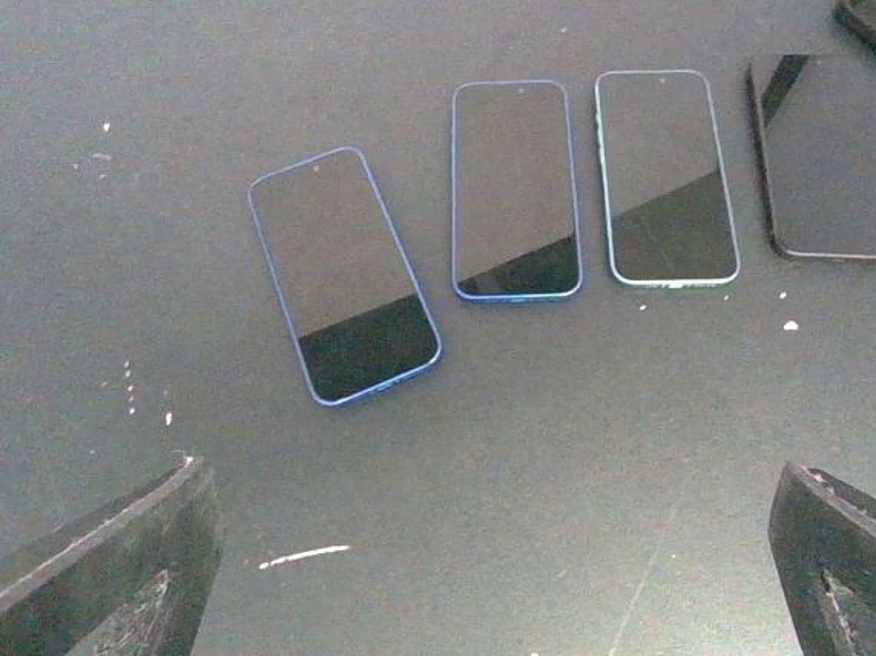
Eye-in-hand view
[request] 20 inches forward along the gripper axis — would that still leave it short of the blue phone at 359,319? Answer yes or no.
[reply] No.
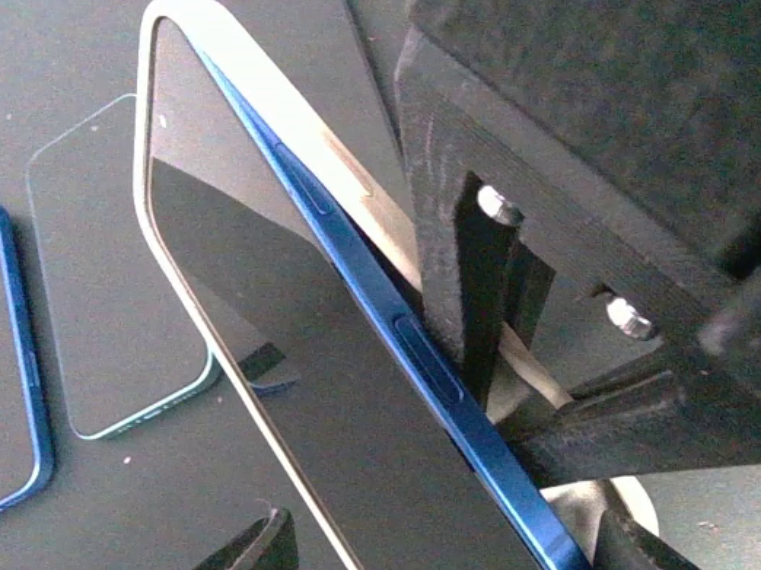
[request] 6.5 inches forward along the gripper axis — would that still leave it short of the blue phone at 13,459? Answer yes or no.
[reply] No.
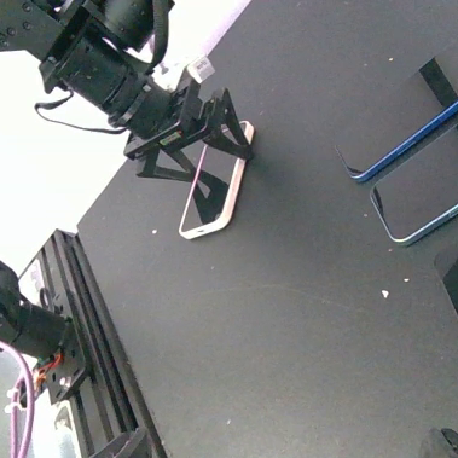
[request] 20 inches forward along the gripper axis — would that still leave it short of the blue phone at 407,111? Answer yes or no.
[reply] No.
